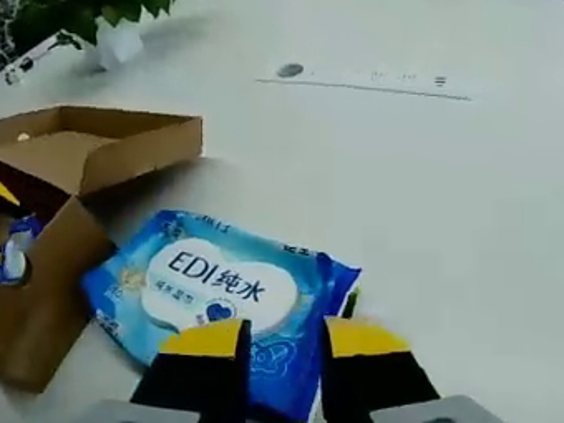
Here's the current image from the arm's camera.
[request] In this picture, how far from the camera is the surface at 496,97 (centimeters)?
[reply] 34.8 cm.
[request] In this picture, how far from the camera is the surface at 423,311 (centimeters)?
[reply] 21.9 cm.
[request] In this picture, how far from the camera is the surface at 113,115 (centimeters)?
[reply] 39.8 cm.
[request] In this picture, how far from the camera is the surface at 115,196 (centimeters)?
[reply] 36.3 cm.
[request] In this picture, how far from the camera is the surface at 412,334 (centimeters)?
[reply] 21.0 cm.
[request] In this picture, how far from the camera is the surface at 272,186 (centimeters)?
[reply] 32.6 cm.
